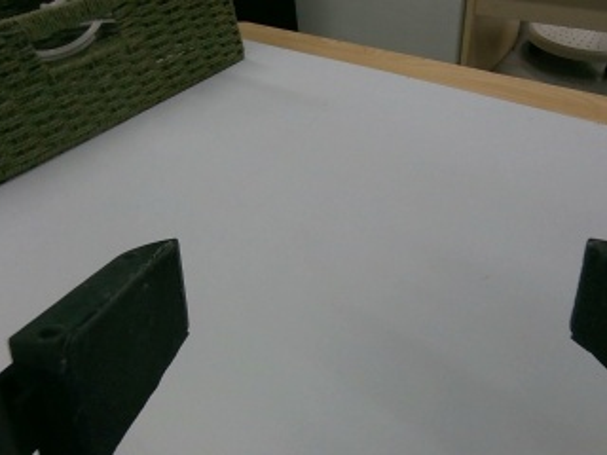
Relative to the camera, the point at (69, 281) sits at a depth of 0.309 m.
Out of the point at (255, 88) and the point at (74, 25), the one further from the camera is the point at (255, 88).
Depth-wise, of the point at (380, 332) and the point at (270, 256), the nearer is the point at (380, 332).
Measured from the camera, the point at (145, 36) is 0.455 m away.
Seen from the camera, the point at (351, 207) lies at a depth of 0.319 m.
